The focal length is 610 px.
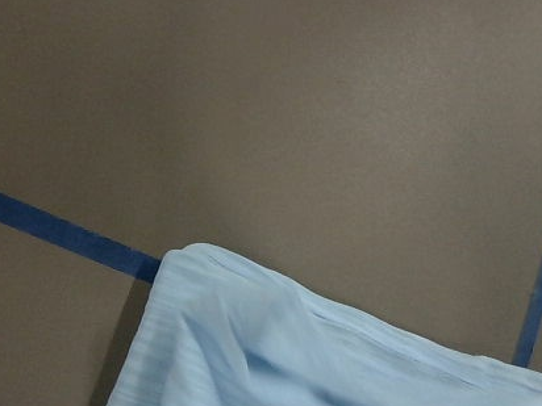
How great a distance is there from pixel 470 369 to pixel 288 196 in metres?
0.116

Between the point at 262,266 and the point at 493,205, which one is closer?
the point at 262,266

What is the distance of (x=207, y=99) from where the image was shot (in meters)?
0.255

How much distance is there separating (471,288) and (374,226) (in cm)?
5.8

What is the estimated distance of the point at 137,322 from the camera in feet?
0.779

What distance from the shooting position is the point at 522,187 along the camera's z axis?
0.989 feet

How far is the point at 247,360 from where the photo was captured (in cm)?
23.7

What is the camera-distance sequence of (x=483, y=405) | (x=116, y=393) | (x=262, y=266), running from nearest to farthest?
(x=116, y=393) < (x=262, y=266) < (x=483, y=405)

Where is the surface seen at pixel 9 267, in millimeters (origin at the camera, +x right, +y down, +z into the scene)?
(-95, 24, 225)

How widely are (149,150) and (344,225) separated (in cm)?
9.0

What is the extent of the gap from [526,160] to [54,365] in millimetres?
236

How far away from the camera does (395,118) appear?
11.10 inches

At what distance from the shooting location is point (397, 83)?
0.284 meters

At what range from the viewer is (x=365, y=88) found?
10.97 inches

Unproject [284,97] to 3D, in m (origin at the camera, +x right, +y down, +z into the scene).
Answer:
(0.006, -0.046, 0.266)

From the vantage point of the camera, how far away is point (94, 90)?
241 mm

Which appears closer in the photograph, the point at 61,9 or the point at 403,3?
the point at 61,9

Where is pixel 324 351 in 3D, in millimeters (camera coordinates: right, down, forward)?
(22, 61, 251)

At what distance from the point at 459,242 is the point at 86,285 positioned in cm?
16.8

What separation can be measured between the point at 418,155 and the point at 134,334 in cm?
14.9

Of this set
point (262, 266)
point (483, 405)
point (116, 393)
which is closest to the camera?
point (116, 393)

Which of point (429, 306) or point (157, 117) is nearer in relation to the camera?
point (157, 117)

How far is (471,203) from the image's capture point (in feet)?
0.954
